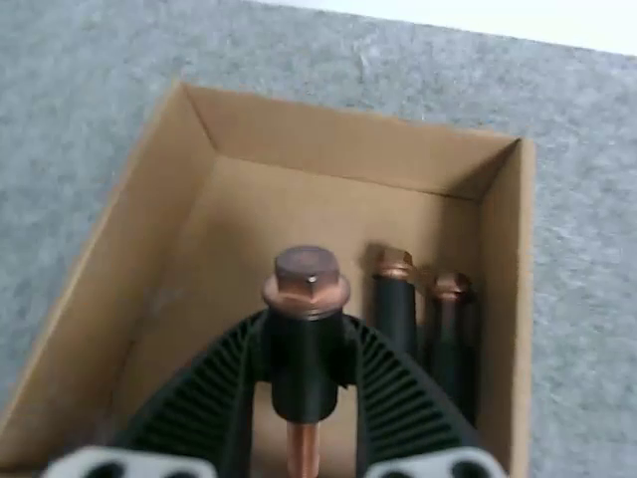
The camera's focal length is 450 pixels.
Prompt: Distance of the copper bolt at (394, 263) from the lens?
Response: Depth: 191 millimetres.

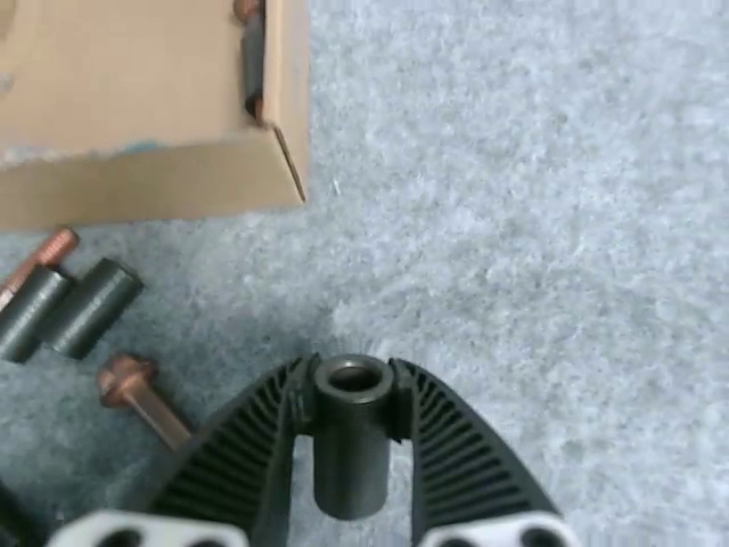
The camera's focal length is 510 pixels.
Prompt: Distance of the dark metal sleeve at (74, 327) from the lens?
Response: Depth: 177 millimetres.

